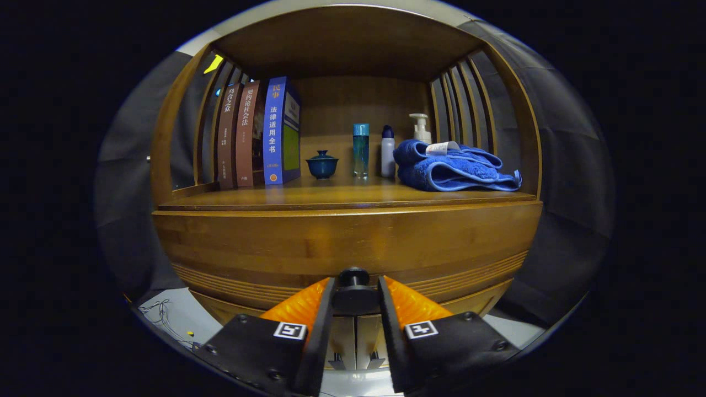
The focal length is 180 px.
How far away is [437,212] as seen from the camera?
0.15 metres

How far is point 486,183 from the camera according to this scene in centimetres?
20.2

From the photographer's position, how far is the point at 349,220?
14.9cm

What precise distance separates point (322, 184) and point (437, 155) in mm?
185

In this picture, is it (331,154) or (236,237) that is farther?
(331,154)

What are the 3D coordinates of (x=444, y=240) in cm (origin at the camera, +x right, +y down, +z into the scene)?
(8.8, 4.0, 16.3)

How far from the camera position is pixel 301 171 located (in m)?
0.48

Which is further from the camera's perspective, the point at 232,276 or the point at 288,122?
the point at 288,122

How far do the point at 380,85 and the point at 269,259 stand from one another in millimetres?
577

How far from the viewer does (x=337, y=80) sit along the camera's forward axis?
1.370ft

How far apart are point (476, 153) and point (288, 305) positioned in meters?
0.31

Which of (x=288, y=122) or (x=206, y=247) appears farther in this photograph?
(x=288, y=122)

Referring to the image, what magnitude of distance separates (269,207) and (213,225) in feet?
0.23

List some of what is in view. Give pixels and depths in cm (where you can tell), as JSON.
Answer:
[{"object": "table", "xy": [342, 196]}, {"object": "blue towel", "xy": [455, 168], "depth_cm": 19.5}, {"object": "drawer knob", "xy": [353, 291], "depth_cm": 11.6}, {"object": "closed drawer", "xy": [342, 242], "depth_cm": 15.4}]

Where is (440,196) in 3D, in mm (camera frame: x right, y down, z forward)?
(88, -11, 177)

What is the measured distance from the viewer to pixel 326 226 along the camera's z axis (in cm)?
14.9

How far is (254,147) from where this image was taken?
300 millimetres

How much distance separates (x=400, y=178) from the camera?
308mm
